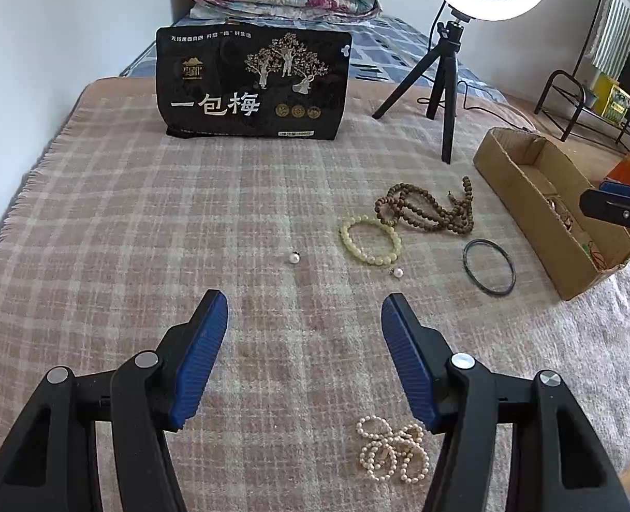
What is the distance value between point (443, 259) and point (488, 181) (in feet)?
0.604

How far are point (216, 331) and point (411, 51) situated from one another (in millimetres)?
1065

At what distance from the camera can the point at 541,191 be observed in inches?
16.12

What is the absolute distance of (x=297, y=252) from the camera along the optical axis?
287 mm

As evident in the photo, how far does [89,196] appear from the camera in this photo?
0.285 meters

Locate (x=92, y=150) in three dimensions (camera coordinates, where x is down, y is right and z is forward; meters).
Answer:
(-0.131, -0.295, 0.330)

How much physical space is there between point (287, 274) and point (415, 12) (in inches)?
69.19

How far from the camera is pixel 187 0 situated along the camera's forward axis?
2.874ft

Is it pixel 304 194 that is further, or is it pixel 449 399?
pixel 304 194

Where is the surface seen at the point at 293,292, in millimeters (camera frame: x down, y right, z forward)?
(30, -18, 265)

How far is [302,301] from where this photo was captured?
26.1cm

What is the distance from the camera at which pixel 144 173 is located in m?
0.318

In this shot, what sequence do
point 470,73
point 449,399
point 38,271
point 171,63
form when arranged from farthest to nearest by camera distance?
point 470,73
point 171,63
point 38,271
point 449,399

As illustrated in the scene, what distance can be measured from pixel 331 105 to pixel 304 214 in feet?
0.502

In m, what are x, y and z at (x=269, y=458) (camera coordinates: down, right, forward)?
(0.140, -0.029, 0.185)

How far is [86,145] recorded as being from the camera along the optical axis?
1.098 ft

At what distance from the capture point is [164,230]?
0.279m

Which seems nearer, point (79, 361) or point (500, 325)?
point (79, 361)

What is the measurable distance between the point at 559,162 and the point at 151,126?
25.36 inches

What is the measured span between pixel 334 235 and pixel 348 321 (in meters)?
0.089

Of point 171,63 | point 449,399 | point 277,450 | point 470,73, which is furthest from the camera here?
point 470,73

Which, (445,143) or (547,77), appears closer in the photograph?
(445,143)

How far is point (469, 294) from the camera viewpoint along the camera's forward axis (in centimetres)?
28.6
